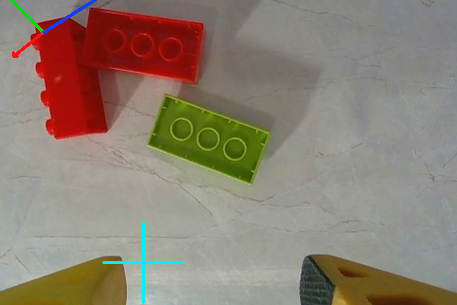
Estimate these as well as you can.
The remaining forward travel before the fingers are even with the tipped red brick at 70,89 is 4.8 inches.
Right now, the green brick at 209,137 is 5.0 inches from the gripper tips.
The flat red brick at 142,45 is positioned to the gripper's left.
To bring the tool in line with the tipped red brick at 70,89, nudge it left.
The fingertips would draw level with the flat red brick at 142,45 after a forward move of 5.5 inches.
